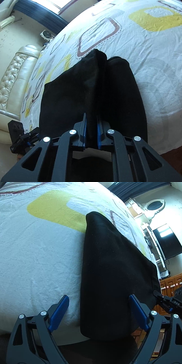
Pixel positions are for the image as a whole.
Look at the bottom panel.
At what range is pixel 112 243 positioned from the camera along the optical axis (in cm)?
15.6

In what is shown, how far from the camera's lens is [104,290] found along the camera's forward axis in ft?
0.399

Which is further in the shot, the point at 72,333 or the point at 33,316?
the point at 72,333

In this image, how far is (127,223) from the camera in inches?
19.79

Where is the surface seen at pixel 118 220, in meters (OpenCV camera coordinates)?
(0.150, -0.297, 0.403)

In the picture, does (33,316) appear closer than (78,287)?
Yes

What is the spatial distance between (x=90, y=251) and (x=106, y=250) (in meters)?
0.029

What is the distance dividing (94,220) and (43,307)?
18.8cm

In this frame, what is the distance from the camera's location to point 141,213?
160.7 cm

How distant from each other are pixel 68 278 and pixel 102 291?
0.058 metres

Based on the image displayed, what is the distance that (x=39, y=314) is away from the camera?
0.067 meters

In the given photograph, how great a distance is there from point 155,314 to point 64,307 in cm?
10.4

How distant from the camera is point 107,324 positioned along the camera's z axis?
0.107 metres

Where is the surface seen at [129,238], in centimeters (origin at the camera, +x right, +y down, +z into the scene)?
(19.7, -18.2, 39.2)

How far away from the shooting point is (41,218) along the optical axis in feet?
0.416

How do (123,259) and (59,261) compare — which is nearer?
(59,261)

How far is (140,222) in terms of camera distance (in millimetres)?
1788
